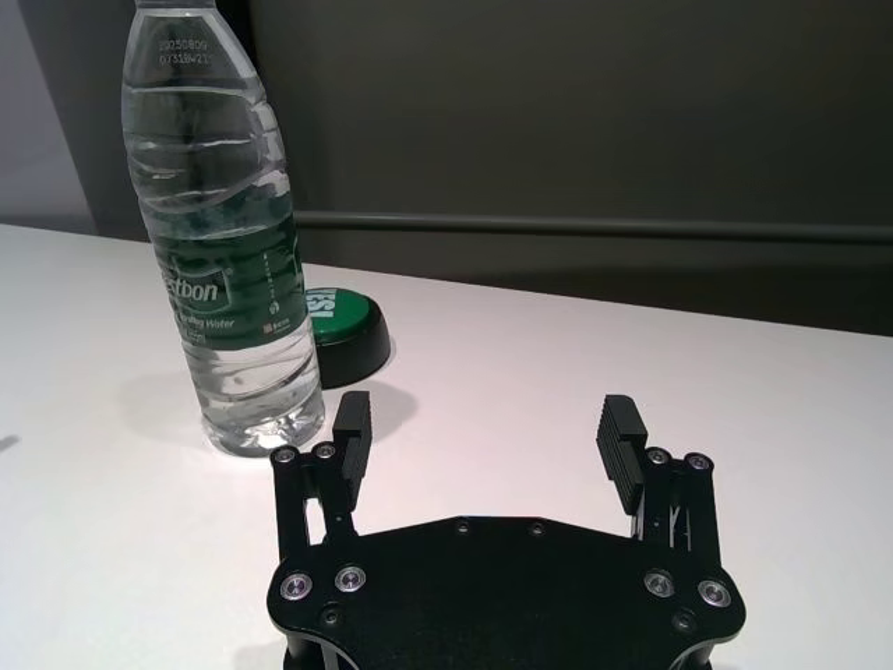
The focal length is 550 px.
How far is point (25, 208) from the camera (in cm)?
58.0
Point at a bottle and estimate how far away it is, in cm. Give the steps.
Position in the image: (205, 154)
Endpoints: (149, 236), (292, 211)
Apparent span = √((292 − 149)² + (236 − 211)²) = 145 px
Real span ≈ 5.8 cm
Distance from the camera = focal length × real span / apparent span = 550 × 5.8 / 145 = 22.0 cm
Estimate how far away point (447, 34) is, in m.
0.742
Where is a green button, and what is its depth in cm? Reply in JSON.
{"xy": [339, 310], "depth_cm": 34.0}
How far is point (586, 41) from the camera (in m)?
0.719
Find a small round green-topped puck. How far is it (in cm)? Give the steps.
Position in the image: (352, 335)
Endpoints: (342, 289), (359, 380)
Apparent span = √((359 − 342)² + (380 − 289)²) = 93 px
Real span ≈ 6.1 cm
Distance from the camera = focal length × real span / apparent span = 550 × 6.1 / 93 = 36.1 cm
